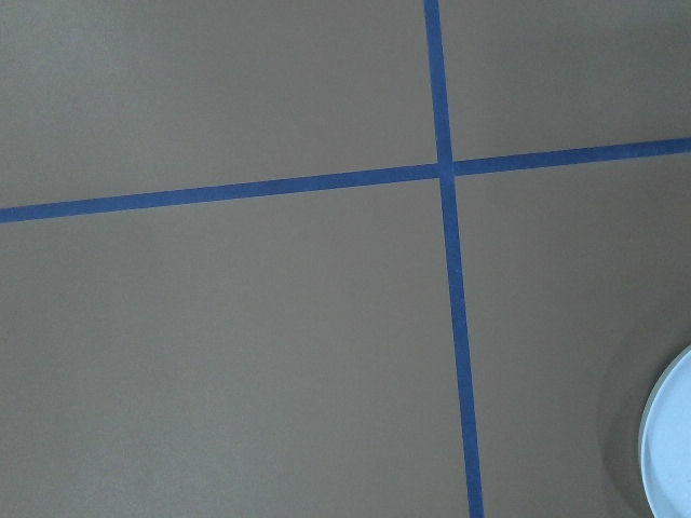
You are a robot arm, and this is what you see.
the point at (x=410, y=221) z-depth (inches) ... 13.3
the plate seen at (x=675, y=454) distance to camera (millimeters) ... 333
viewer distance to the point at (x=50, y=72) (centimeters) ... 34.1
